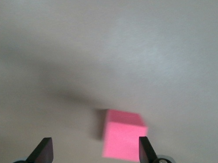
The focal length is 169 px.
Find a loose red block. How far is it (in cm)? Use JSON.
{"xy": [123, 135], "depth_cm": 25.2}
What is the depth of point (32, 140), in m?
0.312
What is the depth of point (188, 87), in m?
0.304
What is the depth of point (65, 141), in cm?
31.4
